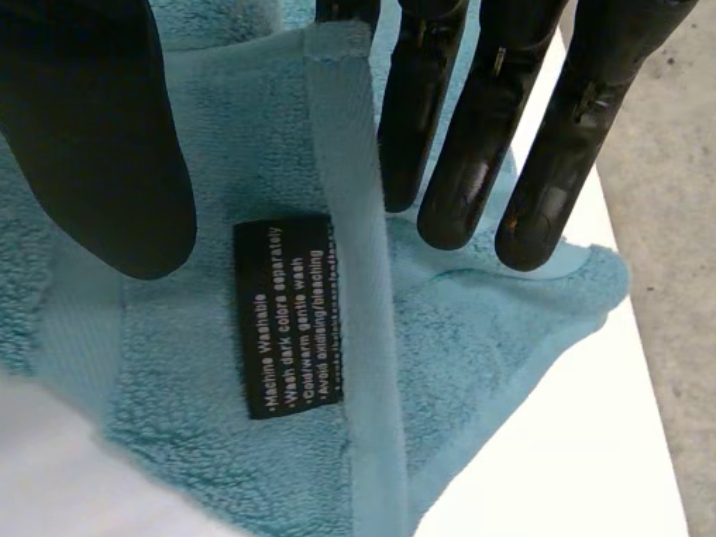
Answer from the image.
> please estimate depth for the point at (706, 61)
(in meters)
0.457 m
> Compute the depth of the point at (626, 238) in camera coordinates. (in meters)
0.510 m
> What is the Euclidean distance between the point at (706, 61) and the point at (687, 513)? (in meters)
0.396 m
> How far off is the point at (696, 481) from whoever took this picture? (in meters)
0.499 m
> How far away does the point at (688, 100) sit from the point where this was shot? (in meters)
0.468 m
